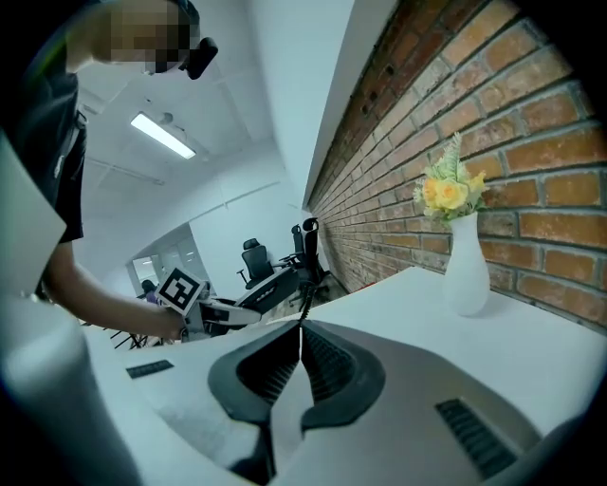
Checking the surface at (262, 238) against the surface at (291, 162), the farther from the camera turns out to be the surface at (262, 238).
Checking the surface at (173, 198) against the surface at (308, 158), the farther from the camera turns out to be the surface at (173, 198).
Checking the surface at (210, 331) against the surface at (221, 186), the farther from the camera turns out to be the surface at (221, 186).
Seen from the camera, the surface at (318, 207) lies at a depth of 6.2 ft.
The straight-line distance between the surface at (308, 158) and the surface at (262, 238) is 6.8 ft.
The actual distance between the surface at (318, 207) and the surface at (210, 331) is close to 6.0 ft.
